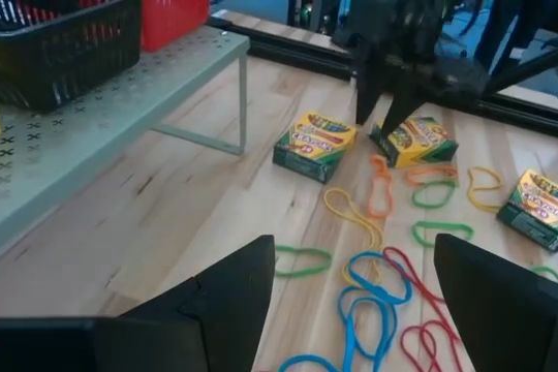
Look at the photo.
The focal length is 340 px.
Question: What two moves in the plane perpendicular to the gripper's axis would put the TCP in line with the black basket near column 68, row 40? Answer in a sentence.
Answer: The gripper should go 0.16 meters to the left and 0.07 meters up.

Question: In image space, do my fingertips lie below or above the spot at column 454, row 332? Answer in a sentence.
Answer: The fingertips appear above the spot at column 454, row 332 in the image.

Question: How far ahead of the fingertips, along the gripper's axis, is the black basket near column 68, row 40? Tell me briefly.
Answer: Roughly 0.10 meters.

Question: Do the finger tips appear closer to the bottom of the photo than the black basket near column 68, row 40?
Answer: Yes.

